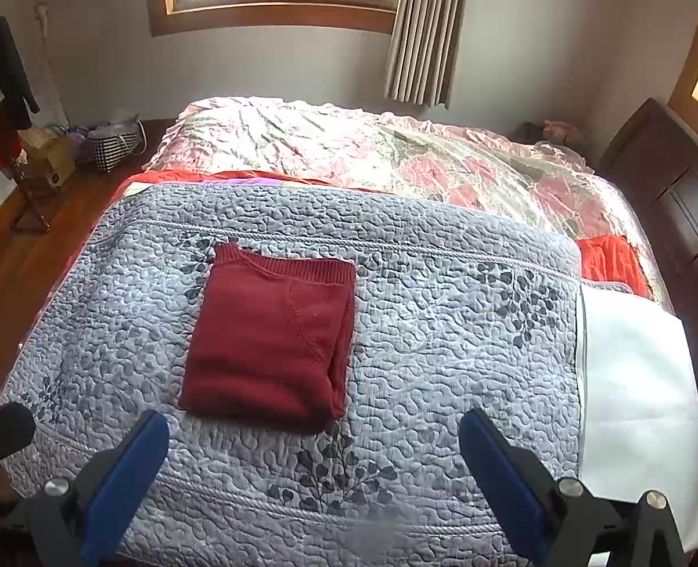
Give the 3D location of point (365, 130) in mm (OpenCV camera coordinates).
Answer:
(80, -652, 1421)

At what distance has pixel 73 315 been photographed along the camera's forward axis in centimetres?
60.7

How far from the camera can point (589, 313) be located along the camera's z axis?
0.651m

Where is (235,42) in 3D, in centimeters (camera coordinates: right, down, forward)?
(-62.0, -144.7, 168.2)

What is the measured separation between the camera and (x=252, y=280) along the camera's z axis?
2.124 ft

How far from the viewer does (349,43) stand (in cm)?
167.2

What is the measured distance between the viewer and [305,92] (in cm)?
194.1

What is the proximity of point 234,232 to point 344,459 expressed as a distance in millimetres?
510

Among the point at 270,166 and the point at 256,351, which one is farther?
the point at 270,166

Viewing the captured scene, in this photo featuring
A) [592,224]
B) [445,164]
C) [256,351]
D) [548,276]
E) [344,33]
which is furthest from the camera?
[344,33]

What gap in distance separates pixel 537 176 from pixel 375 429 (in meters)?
1.265

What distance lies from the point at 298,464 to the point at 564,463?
1.531 ft

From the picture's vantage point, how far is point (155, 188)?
0.818 m

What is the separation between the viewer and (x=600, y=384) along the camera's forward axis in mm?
569

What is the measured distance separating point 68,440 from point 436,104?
2.135m

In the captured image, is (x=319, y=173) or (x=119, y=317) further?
(x=319, y=173)

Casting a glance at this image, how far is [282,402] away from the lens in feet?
1.686

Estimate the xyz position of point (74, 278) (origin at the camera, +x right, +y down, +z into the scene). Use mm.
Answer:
(-650, -29, 669)

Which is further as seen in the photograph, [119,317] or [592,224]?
[592,224]

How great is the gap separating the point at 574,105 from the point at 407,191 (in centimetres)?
149.7

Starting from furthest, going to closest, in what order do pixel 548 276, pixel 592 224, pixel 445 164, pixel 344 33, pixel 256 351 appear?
pixel 344 33 → pixel 445 164 → pixel 592 224 → pixel 548 276 → pixel 256 351

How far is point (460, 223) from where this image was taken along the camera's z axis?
73.3 cm

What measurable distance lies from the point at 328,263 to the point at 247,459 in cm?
38.0
